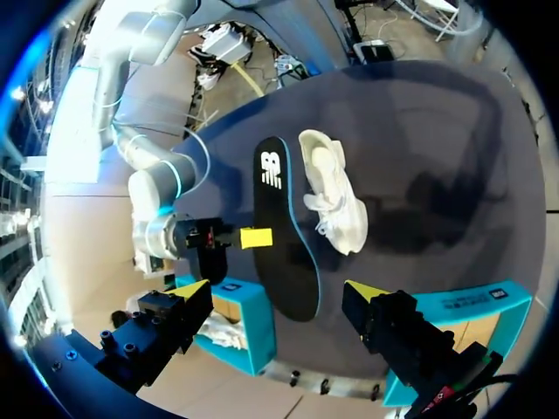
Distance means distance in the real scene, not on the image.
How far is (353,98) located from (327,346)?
2.379 ft

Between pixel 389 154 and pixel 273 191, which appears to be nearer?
pixel 273 191

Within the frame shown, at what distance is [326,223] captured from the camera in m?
0.373

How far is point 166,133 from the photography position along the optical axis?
1.832 meters

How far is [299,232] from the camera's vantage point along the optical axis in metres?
0.218

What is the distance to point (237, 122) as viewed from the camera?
623mm

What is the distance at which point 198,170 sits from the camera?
74.6 cm

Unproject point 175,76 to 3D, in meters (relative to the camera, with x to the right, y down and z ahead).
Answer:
(-1.436, -1.938, 1.760)

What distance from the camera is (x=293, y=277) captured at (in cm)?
22.4

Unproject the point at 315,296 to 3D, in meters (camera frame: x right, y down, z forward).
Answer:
(0.047, 0.102, 0.209)

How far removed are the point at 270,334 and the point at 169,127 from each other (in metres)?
2.406

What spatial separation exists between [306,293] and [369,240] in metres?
0.261

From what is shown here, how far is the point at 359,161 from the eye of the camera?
40.8 cm

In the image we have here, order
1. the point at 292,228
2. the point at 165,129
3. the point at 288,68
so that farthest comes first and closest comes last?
the point at 165,129 → the point at 288,68 → the point at 292,228

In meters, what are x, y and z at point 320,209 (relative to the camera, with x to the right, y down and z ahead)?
(0.068, -0.007, 0.288)

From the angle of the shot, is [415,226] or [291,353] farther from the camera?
[291,353]

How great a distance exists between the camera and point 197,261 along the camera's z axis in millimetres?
261

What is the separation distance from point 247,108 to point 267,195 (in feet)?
1.697

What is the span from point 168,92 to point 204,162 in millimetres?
2050

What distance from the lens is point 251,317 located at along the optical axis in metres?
0.455

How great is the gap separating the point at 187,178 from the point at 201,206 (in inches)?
14.23

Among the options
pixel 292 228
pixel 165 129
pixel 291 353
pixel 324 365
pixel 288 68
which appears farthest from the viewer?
pixel 165 129

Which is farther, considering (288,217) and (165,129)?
(165,129)
